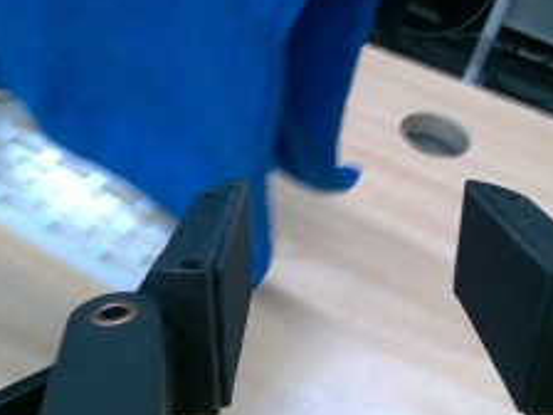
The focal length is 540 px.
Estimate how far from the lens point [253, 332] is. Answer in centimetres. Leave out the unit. 24.3
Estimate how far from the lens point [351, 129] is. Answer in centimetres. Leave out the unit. 36.0
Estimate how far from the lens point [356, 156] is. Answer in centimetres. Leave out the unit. 34.1
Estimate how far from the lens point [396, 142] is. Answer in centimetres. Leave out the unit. 35.7
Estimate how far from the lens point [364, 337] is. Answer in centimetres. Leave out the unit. 24.6
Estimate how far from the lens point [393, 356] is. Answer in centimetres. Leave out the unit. 24.0
